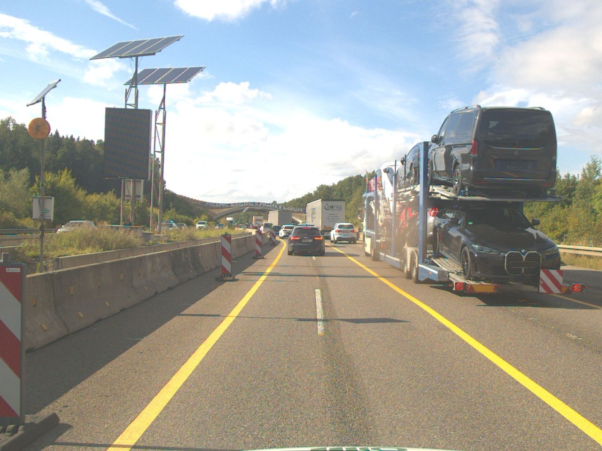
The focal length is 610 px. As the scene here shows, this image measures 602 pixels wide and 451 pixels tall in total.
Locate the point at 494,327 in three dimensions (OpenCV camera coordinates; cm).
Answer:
(292, 147, 906)

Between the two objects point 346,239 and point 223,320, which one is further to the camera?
point 346,239

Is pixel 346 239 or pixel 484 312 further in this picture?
pixel 346 239

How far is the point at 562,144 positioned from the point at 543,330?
4539mm

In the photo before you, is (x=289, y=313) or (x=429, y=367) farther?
(x=289, y=313)

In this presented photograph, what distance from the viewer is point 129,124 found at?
18.8 metres

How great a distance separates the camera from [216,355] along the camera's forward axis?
714 centimetres

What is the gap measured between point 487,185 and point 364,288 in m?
4.11

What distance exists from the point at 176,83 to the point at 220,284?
966cm

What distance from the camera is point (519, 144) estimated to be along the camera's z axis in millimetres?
11718

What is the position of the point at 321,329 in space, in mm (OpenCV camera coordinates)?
(306, 1439, 8817)

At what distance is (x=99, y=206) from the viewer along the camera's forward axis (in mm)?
80453

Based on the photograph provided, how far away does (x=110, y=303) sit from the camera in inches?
397

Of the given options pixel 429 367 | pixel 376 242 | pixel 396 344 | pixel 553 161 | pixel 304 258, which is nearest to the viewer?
pixel 429 367

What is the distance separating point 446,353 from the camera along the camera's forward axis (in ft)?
23.6

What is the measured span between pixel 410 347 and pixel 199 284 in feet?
29.2

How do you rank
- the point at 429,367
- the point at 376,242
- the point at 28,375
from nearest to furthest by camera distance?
the point at 28,375
the point at 429,367
the point at 376,242

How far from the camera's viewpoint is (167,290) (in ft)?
44.7

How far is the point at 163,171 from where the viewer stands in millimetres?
23130

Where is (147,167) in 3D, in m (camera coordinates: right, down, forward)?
(-4.70, -1.71, 18.85)

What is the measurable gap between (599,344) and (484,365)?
2.12 meters

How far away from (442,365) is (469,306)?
490 centimetres

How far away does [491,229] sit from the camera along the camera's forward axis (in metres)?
12.1
